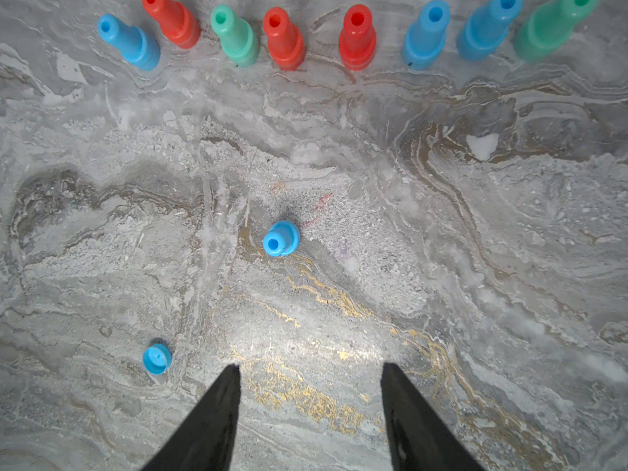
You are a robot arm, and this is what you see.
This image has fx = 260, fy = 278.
### Q: distance between the spot at (282, 83) and the spot at (137, 453)?
[A] 63.9 cm [B] 36.9 cm [C] 21.3 cm [D] 110.6 cm
B

### Could you tell me how far apart the spot at (390, 258) and the spot at (425, 95) really are?
[A] 26.6 cm [B] 7.7 cm [C] 11.6 cm [D] 17.6 cm
C

### I need to know: is the spot at (390, 258) over 50 cm from the camera?
[A] Yes [B] No
B

### Need depth of the spot at (90, 452) from the camera.
[A] 28.9 cm [B] 58.5 cm
A

### Which is further off, the spot at (137, 453) or the spot at (531, 301)?
[A] the spot at (531, 301) [B] the spot at (137, 453)
B

### In the actual world, the spot at (565, 430) is how far from the spot at (531, 301)?
[A] 34.4 cm [B] 63.9 cm [C] 18.5 cm [D] 10.0 cm
D

### Range to the spot at (282, 83)?
[A] 39.3 cm [B] 20.7 cm
B

### How far away from the viewer does the spot at (425, 95) sit?
[A] 3.6 cm [B] 19.2 cm [C] 11.0 cm [D] 6.3 cm
B

